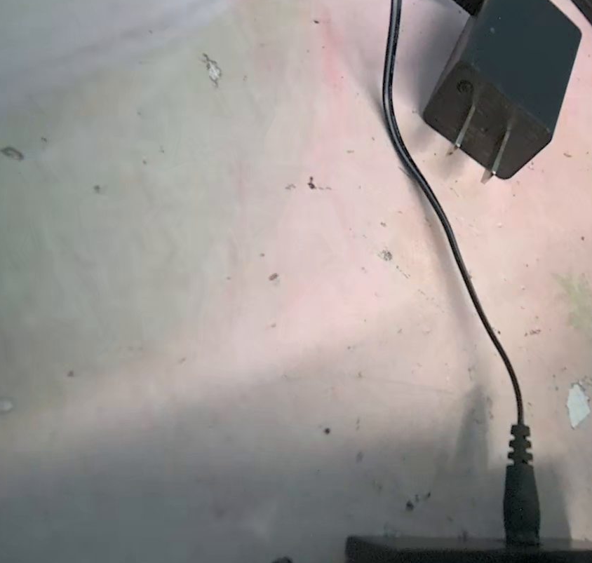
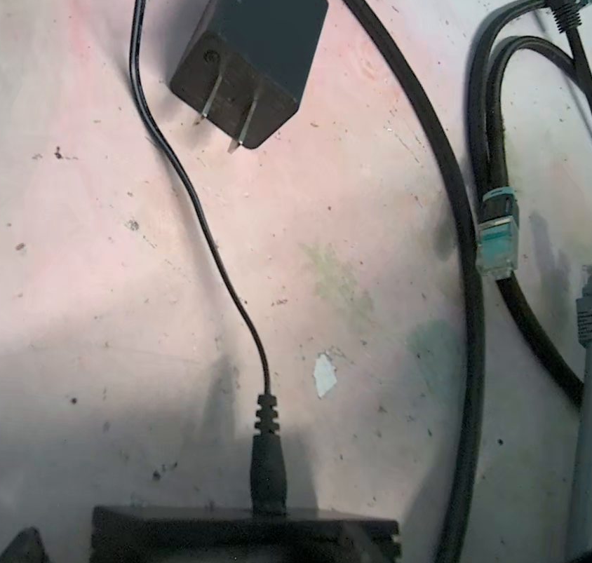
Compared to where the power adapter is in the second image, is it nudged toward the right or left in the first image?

right

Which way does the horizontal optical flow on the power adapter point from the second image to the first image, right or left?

right

